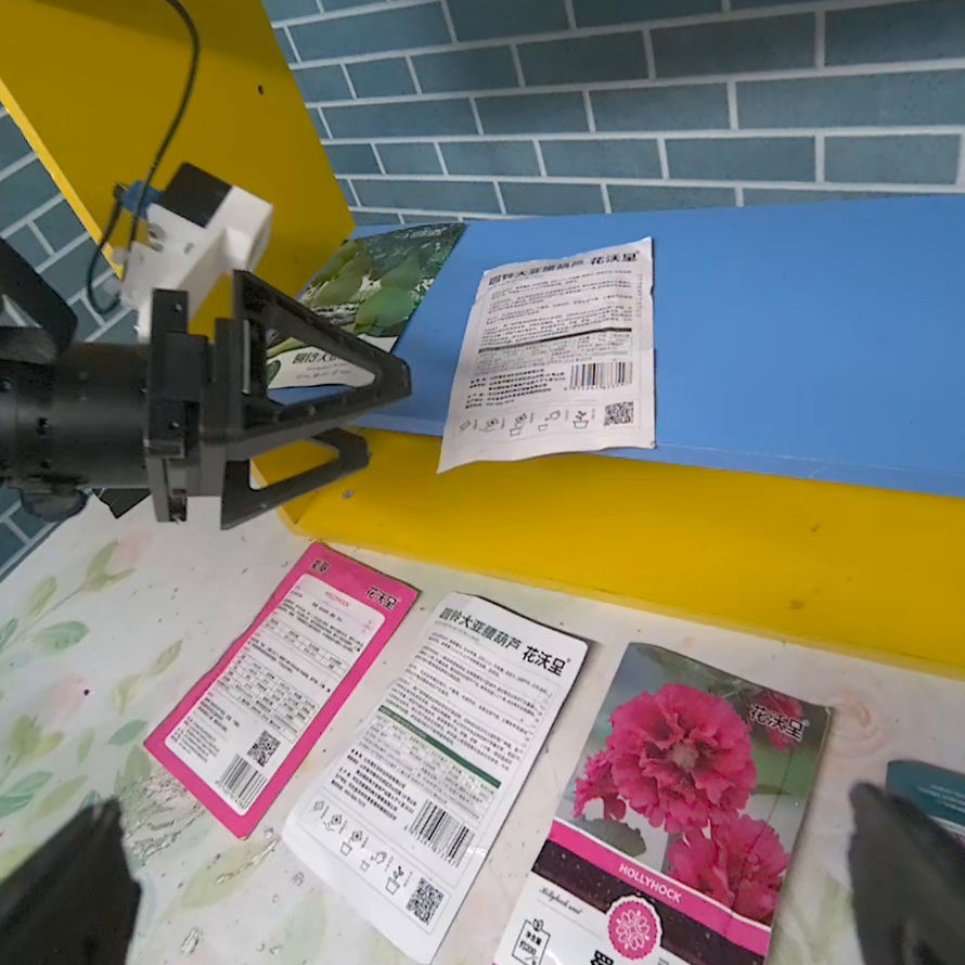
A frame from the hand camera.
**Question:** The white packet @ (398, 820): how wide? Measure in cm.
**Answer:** 10.3 cm wide.

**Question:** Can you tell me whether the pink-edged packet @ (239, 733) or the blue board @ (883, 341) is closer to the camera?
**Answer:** The blue board, I think.

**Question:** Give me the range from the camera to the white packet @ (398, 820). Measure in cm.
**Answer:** Around 40.8 cm.

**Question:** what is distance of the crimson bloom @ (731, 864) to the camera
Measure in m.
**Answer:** It's about 0.349 m away.

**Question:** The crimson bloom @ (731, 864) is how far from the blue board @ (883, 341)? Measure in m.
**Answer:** Around 0.245 m.

